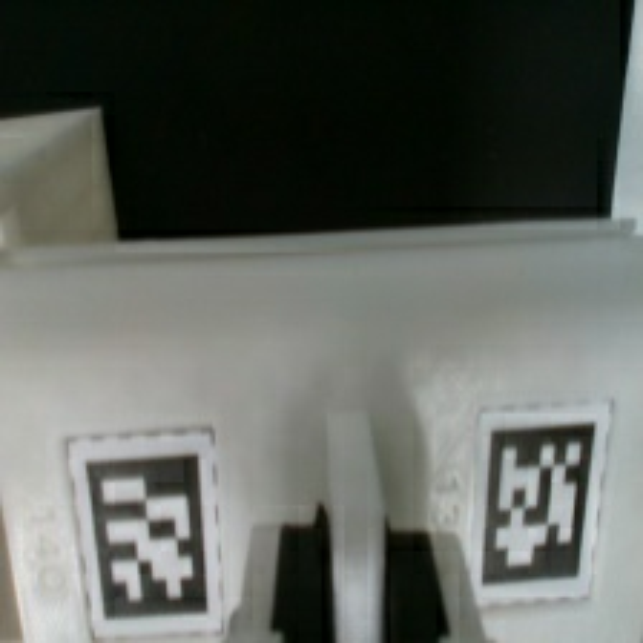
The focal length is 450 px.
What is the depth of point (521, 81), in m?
0.13
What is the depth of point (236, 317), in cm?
7.7
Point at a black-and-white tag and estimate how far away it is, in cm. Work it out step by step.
Location: (144, 503)
Opposite edges: (83, 538), (217, 530)
Size in pixels = √((217 − 83)² + (538 − 530)²) = 134 px
True size ≈ 2.4 cm
Distance from the camera = focal length × true size ÷ size in pixels = 450 × 2.4 ÷ 134 = 8.1 cm
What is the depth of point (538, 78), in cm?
13.3
